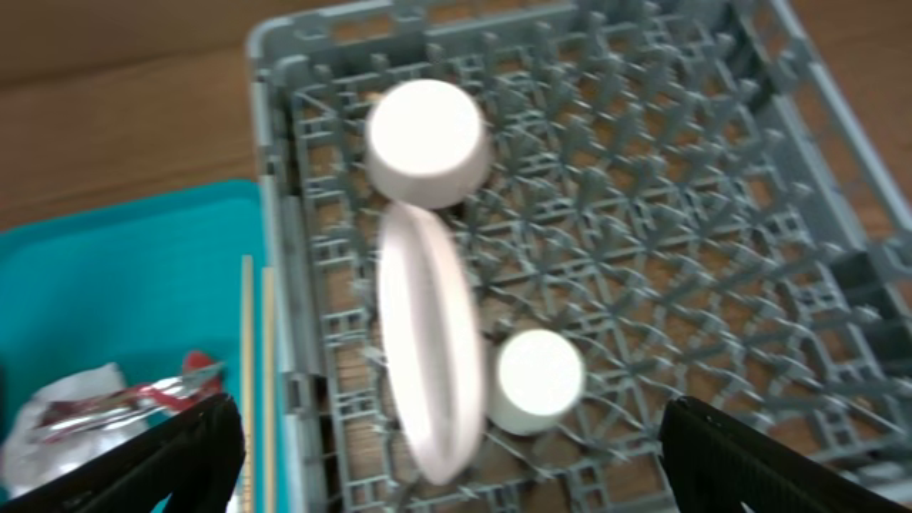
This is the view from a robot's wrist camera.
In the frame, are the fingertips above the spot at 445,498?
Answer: Yes.
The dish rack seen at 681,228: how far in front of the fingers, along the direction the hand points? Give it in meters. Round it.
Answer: 0.34 m.
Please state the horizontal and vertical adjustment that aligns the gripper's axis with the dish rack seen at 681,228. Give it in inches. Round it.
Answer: Right by 9 in, down by 4 in.
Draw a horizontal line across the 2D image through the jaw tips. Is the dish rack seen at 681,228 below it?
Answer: No.
